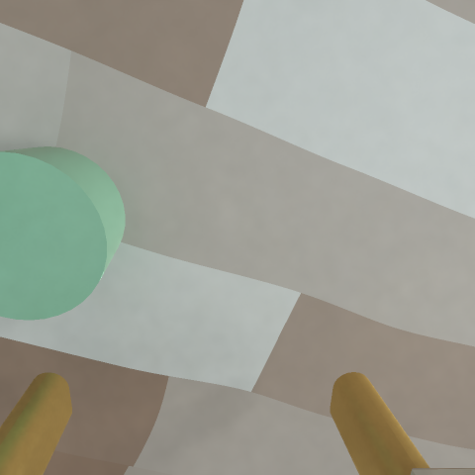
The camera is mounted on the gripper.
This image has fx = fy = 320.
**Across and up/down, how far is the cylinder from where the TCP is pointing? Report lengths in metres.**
Left: 0.043 m / up: 0.057 m.

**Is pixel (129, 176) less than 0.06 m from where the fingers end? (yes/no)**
No.

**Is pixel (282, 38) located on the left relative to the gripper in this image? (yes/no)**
No.

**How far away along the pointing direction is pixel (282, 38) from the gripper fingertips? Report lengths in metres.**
0.022 m.

